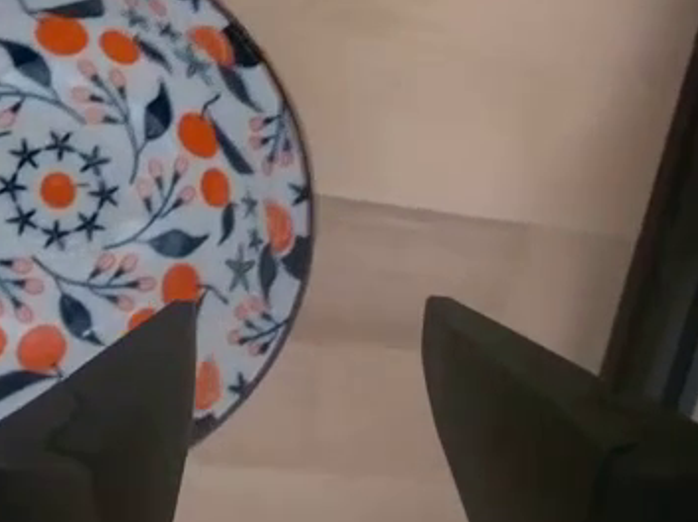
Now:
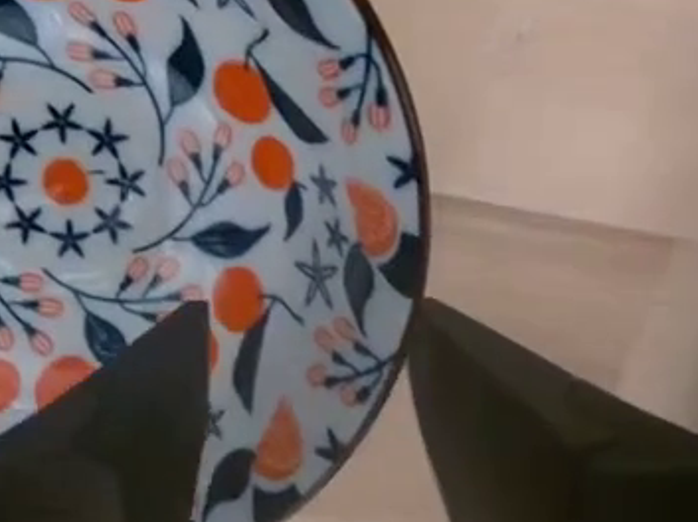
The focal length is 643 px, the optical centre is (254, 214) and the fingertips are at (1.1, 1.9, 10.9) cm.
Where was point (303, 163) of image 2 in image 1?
[236, 188]
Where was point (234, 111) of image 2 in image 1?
[191, 148]
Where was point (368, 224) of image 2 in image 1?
[275, 230]
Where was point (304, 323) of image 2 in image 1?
[228, 303]
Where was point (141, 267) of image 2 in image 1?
[109, 261]
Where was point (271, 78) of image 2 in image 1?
[219, 127]
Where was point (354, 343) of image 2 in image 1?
[261, 313]
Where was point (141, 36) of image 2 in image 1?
[128, 88]
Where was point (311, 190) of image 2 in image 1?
[240, 208]
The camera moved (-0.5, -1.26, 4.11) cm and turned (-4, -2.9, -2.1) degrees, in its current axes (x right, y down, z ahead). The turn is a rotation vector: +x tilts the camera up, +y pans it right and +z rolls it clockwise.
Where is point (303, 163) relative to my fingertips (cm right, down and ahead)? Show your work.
Match in image 1: (236, 188)
Lens distortion: small
Corrected for the turn = (236, 188) rotated by (4, 2.9, 2.1) degrees = (270, 143)
Shift in x = 270 − 303 = -33 px
Pixels from centre = 270 − 254 = 16 px
Depth = (focal length × move right − pixels from centre × move ahead) ÷ shift = (643 × (-0.5) − 16 × 4.11) ÷ (-33) = (-321.5 − 65.76) ÷ (-33) = -387.26 ÷ (-33) = 11.7 cm
Right of the camera = (x − centre x) × depth ÷ focal length = (303 − 254) × 11.7 ÷ 643 = 0.9 cm
Down from the camera = (y − centre y) × depth ÷ focal length = (163 − 214) × 11.7 ÷ 643 = -0.9 cm
Offset = (right, down, depth) − fingertips = (0.9, -0.9, 11.7) − (1.1, 1.9, 10.9) = (-0.2, -2.8, 0.8) cm
Would the fingertips close on that exact spot? no
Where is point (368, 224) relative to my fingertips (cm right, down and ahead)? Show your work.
Match in image 1: (275, 230)
Lens distortion: small
Corrected for the turn = (275, 230) rotated by (4, 2.9, 2.1) degrees = (308, 186)
Shift in x = 308 − 368 = -60 px
Pixels from centre = 308 − 254 = 54 px
Depth = (focal length × move right − pixels from centre × move ahead) ÷ shift = (643 × (-0.5) − 54 × 4.11) ÷ (-60) = (-321.5 − 221.94) ÷ (-60) = -543.44 ÷ (-60) = 9.1 cm
Right of the camera = (x − centre x) × depth ÷ focal length = (368 − 254) × 9.1 ÷ 643 = 1.6 cm
Down from the camera = (y − centre y) × depth ÷ focal length = (224 − 214) × 9.1 ÷ 643 = 0.1 cm
Offset = (right, down, depth) − fingertips = (1.6, 0.1, 9.1) − (1.1, 1.9, 10.9) = (0.5, -1.8, -1.8) cm
Would the fingertips close on that exact spot? no
